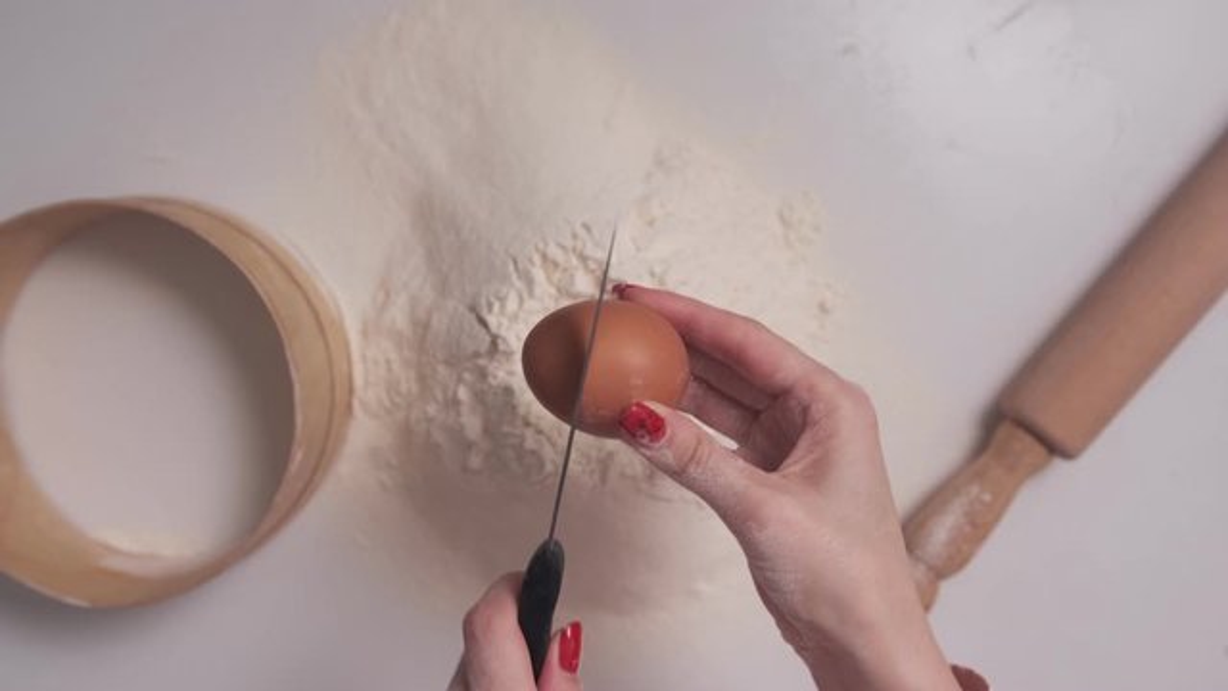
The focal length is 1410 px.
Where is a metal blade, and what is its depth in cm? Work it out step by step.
Pixel: (582, 381)
Edges: (547, 538), (616, 227)
Size in the image = sqrt((616 - 547)^2 + (538 - 227)^2) = 319 px
True size ≈ 10.8 cm
Depth = focal length * true size / size in the image = 1410 * 10.8 / 319 = 47.7 cm
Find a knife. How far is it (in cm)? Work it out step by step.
Pixel: (549, 549)
Edges: (534, 676), (614, 227)
Size in the image = sqrt((614 - 534)^2 + (676 - 227)^2) = 456 px
True size ≈ 15.5 cm
Depth = focal length * true size / size in the image = 1410 * 15.5 / 456 = 47.9 cm
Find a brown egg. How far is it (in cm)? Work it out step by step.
Pixel: (613, 365)
Edges: (522, 363), (685, 359)
Size in the image = sqrt((685 - 522)^2 + (363 - 359)^2) = 163 px
True size ≈ 5.7 cm
Depth = focal length * true size / size in the image = 1410 * 5.7 / 163 = 49.3 cm
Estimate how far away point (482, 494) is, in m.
0.598
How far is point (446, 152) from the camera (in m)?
0.597
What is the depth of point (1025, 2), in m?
0.636
